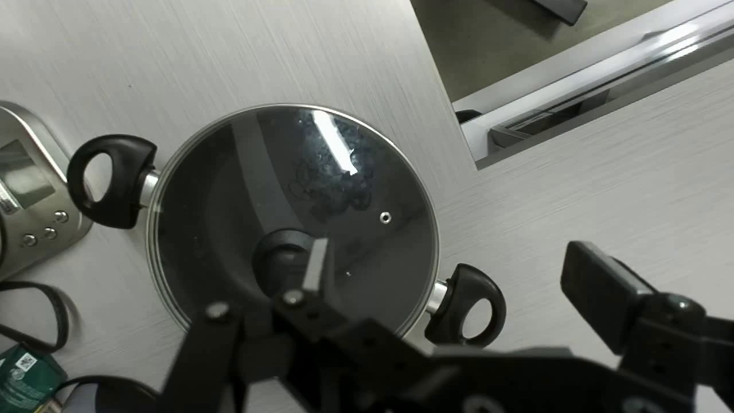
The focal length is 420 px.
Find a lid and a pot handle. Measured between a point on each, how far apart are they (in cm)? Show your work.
Lid: pixel (289, 168), depth ≈ 33.9 cm
Pot handle: pixel (110, 211), depth ≈ 35.6 cm
Gap across the image ≈ 15.8 cm
Depth gap = 35.6 - 33.9 = 1.7 cm
Total distance = √(gap across the image² + depth gap²) = √(15.8² + 1.7²) = 15.9 cm
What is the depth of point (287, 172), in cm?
34.0
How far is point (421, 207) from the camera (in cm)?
33.7
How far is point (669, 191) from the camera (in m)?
0.453
